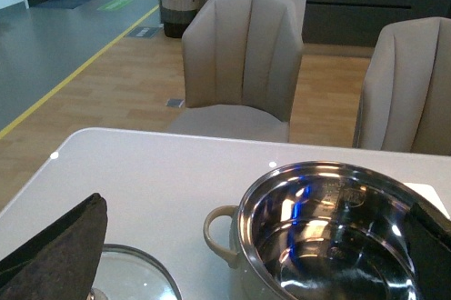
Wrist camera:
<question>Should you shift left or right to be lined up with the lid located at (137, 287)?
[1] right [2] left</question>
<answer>[2]</answer>
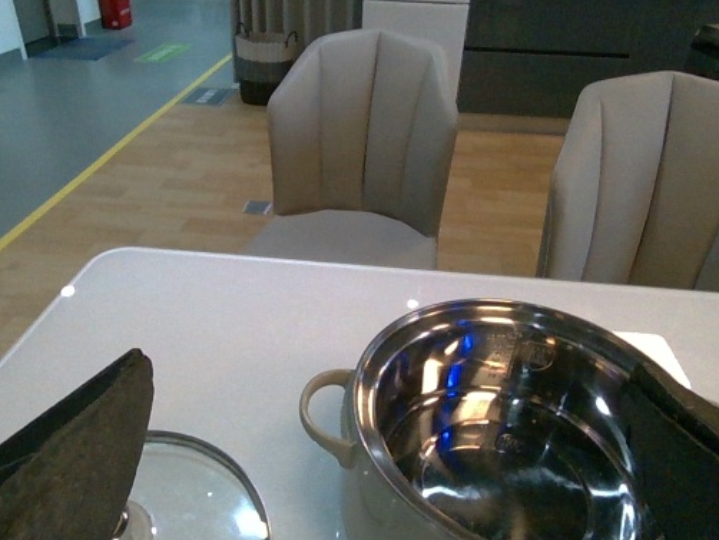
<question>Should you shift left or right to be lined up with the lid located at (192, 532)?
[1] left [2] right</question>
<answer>[1]</answer>
